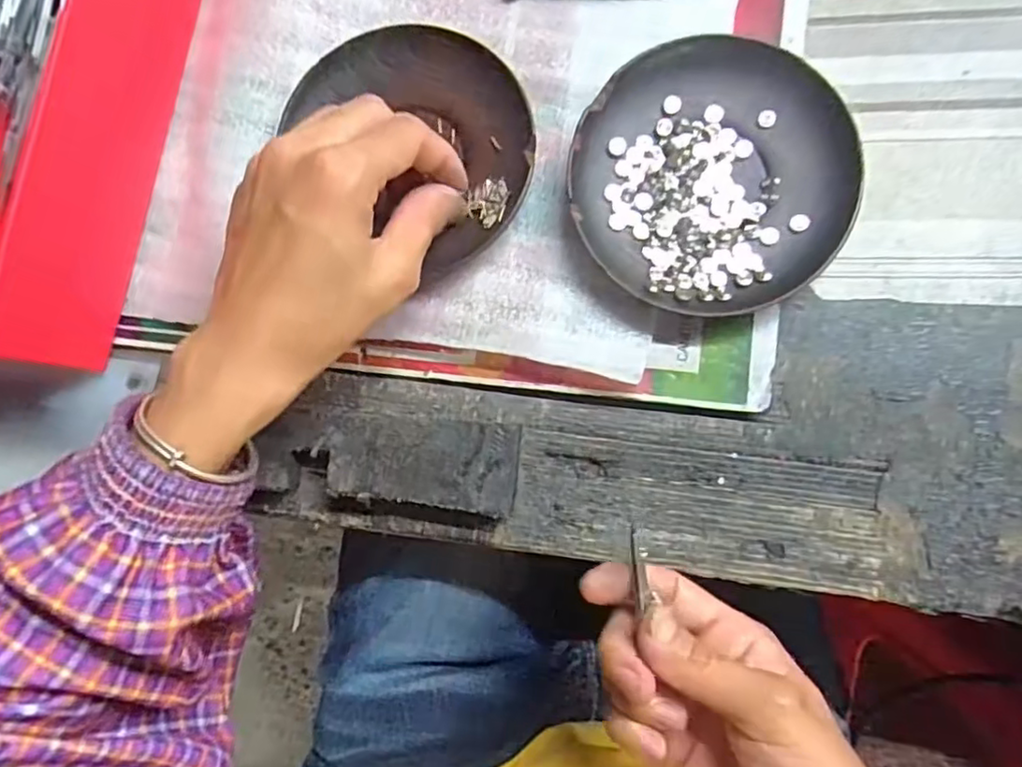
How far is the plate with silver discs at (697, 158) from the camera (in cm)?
27.6
